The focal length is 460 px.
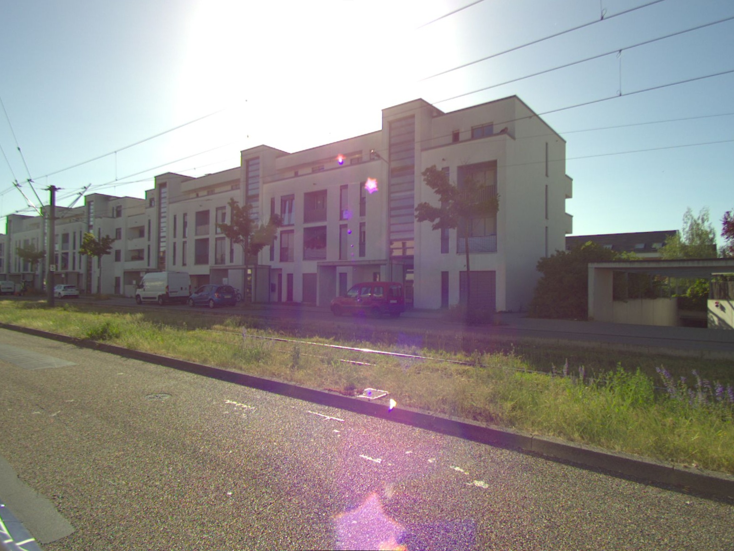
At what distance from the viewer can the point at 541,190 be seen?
3089 centimetres

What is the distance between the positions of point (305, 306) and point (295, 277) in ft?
18.4

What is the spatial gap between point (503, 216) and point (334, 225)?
12.7 metres

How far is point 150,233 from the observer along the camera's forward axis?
5068 centimetres

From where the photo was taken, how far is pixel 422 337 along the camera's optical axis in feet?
43.6

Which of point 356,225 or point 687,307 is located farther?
point 687,307

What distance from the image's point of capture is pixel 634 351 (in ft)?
35.5

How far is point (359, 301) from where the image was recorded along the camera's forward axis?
879 inches

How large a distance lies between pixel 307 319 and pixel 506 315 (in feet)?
34.7

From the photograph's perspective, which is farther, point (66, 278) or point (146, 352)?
point (66, 278)

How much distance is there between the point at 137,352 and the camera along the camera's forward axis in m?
8.69

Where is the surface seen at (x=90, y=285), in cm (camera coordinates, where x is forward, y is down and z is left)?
(6419, 144, 3960)

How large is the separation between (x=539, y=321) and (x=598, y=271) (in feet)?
12.3

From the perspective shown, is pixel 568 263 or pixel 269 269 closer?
pixel 568 263

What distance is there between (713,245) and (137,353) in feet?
187

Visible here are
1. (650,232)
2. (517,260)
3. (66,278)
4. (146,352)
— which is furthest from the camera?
(650,232)

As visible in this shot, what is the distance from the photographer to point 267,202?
38395 mm

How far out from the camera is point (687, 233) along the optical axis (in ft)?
169

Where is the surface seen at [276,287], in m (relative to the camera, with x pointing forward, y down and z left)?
(39.41, 1.01, 7.83)

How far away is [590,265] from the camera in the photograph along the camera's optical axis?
969 inches

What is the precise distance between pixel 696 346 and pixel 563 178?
2522 cm

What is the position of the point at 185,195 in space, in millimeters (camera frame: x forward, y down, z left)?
(49952, -8588, 20085)

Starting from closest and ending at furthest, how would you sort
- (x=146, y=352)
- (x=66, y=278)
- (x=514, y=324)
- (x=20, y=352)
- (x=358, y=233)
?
(x=146, y=352) → (x=20, y=352) → (x=514, y=324) → (x=358, y=233) → (x=66, y=278)
